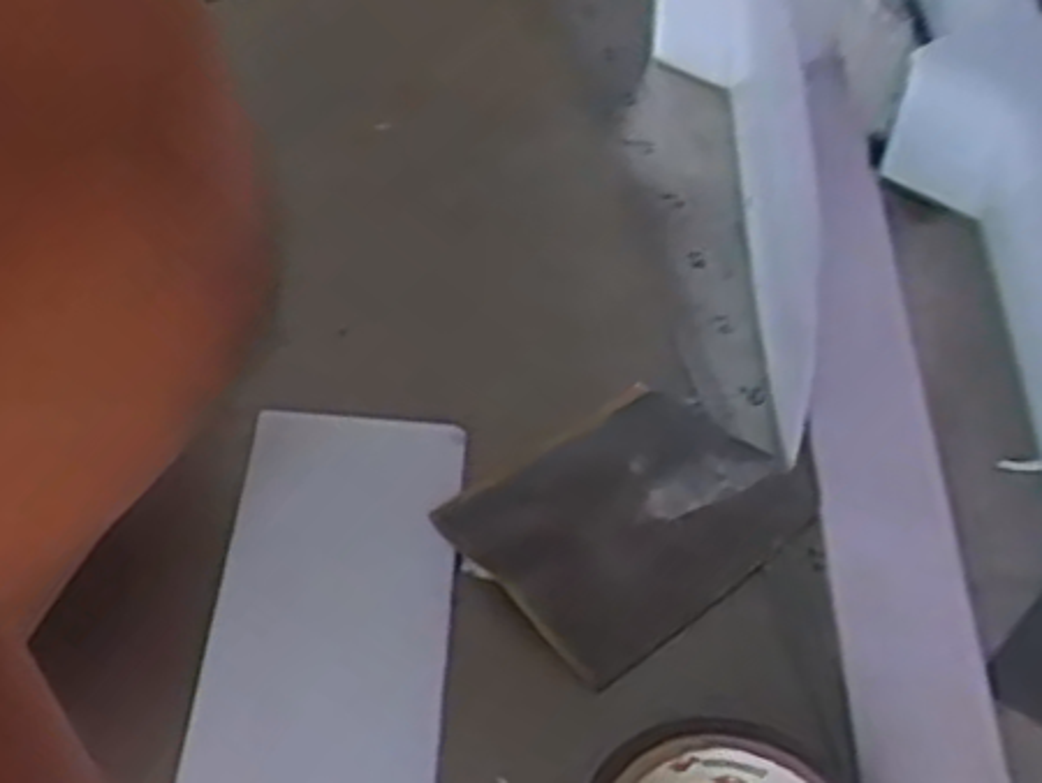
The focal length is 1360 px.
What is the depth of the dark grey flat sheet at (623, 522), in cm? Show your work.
Edge pixels: (557, 652), (807, 461)
Physical size: about 7.1 cm
Apparent size = sqrt((807 - 557)^2 + (652 - 461)^2) = 315 px
Depth = focal length * physical size / apparent size = 1360 * 7.1 / 315 = 30.7 cm
